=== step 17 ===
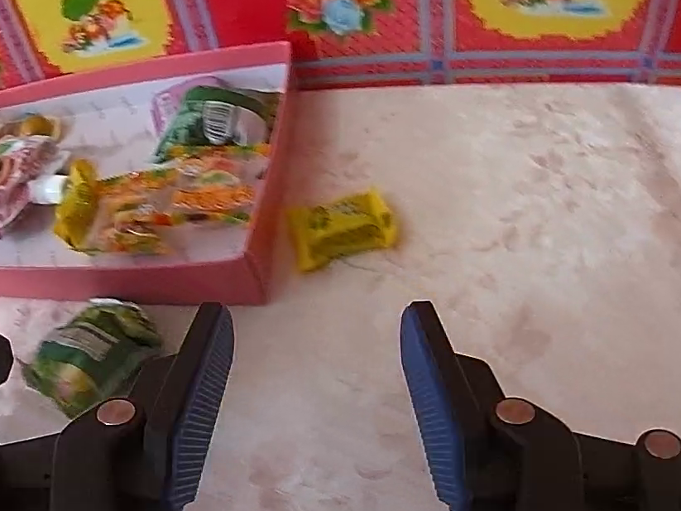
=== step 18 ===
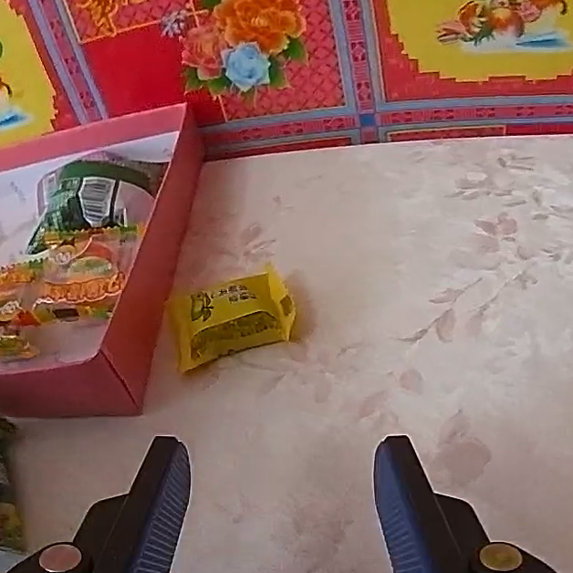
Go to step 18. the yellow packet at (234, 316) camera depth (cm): 19
